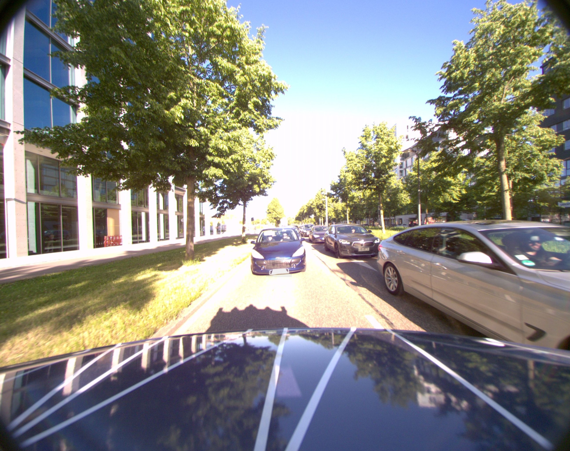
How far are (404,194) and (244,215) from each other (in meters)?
34.4

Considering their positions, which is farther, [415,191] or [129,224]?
[415,191]

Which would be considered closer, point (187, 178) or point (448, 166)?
point (187, 178)

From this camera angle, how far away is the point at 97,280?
255 inches

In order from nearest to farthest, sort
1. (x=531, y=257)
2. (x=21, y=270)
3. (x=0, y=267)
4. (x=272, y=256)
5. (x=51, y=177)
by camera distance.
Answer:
(x=531, y=257), (x=272, y=256), (x=21, y=270), (x=0, y=267), (x=51, y=177)

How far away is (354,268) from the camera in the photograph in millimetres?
7343

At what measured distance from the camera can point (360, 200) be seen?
1945 inches

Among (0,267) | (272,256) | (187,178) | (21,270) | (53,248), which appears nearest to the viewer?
(272,256)

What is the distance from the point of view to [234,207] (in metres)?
20.3

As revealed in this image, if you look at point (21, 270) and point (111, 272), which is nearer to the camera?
point (111, 272)

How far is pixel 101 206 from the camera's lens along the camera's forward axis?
696 inches

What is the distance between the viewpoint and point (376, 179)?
16.7m

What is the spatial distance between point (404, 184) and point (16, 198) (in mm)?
37949

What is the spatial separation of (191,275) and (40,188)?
610 inches

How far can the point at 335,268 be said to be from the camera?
7399 mm

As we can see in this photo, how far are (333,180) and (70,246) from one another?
3018 centimetres

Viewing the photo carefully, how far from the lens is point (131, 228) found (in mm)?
18709

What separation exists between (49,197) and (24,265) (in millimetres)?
7517

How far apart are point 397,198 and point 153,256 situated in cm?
3707

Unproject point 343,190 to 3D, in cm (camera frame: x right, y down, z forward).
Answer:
(839, -544, 2909)

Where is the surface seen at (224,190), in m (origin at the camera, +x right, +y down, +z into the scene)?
(-5.27, -3.16, 17.23)

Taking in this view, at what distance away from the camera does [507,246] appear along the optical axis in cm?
243

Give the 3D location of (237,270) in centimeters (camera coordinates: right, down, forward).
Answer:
(-179, 156, 735)
